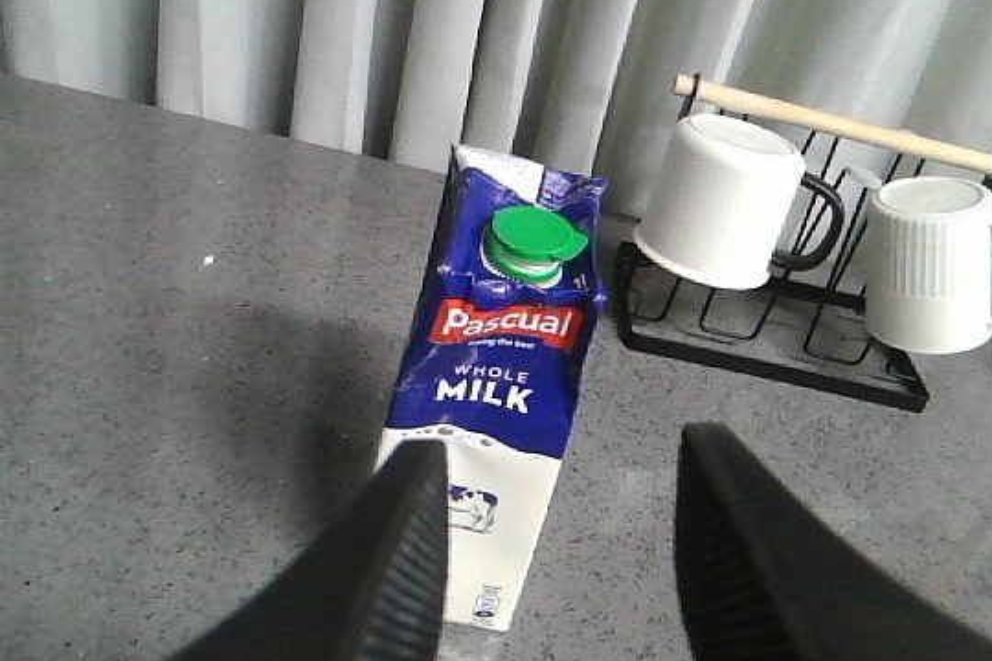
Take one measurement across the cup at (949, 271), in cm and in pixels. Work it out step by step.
Actual size ≈ 11.5 cm
Edges: (943, 353), (958, 179)
Apparent size = √((958 − 943)² + (353 − 179)²) = 175 px
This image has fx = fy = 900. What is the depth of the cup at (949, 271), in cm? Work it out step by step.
Distance = focal length × actual size ÷ apparent size = 900 × 11.5 ÷ 175 = 59.1 cm
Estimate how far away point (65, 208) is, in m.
0.581
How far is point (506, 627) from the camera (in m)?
0.405
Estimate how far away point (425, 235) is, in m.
0.671
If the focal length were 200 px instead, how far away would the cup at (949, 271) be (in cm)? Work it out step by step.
Distance = focal length × actual size ÷ apparent size = 200 × 11.5 ÷ 175 = 13.1 cm
